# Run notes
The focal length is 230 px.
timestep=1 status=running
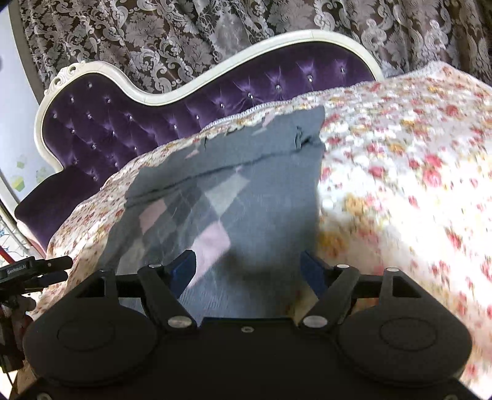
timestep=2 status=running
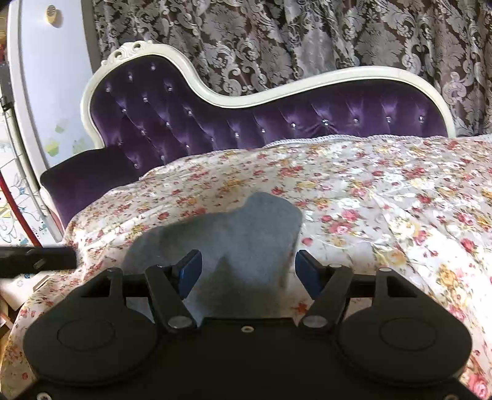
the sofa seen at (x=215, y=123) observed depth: 73 cm.
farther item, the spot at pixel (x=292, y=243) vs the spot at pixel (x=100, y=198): The spot at pixel (x=100, y=198).
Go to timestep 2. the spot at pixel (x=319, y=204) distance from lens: 32 cm.
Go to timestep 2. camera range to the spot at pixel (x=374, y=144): 47 cm.
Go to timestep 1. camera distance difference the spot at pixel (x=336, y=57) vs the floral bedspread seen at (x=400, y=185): 30 cm.
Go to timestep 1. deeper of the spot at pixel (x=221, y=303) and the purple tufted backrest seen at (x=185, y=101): The purple tufted backrest seen at (x=185, y=101).
